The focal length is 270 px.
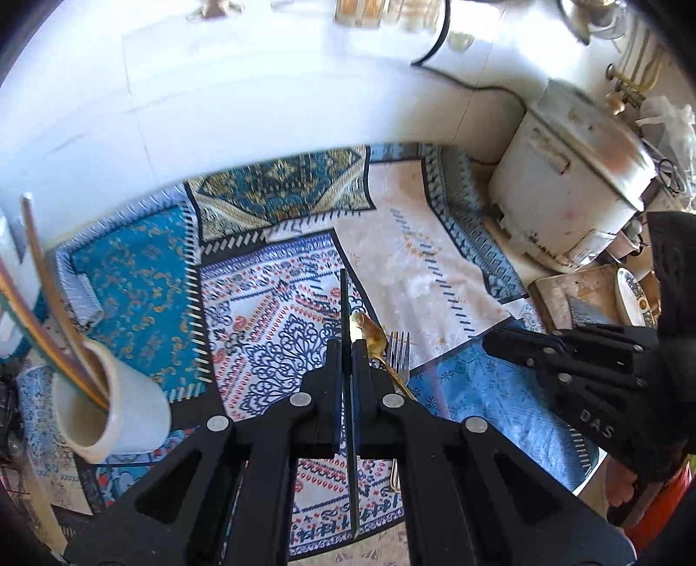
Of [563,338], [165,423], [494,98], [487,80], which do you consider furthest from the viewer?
[494,98]

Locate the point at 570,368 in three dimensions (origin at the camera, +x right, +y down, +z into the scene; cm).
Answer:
(10.9, 4.3, 9.3)

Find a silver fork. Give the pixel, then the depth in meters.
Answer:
[398,353], 0.257 meters

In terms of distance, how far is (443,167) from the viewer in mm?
369

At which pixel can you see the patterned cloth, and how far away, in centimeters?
[270,331], 25.1 centimeters

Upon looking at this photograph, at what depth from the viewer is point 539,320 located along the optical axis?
30.1 centimetres

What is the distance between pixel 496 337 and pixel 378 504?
0.179 m

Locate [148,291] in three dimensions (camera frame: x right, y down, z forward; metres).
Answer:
(-0.233, 0.012, 0.248)

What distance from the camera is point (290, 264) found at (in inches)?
11.67

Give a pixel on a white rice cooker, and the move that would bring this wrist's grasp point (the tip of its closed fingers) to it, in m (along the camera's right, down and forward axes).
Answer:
[566,196], offset (0.289, -0.146, 0.124)

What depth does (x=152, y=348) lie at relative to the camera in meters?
0.216

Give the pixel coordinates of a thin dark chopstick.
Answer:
(344, 296)

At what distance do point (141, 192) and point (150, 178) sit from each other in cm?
2.6

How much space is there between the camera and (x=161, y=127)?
20.2cm

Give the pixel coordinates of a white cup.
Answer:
(122,418)

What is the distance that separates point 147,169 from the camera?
0.231m

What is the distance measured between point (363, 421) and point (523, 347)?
0.109m

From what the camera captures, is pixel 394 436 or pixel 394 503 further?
pixel 394 503

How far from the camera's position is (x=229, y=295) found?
0.262 meters

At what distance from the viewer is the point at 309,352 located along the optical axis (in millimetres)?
246

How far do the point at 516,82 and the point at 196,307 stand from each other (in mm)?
552

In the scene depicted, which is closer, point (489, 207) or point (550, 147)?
point (550, 147)
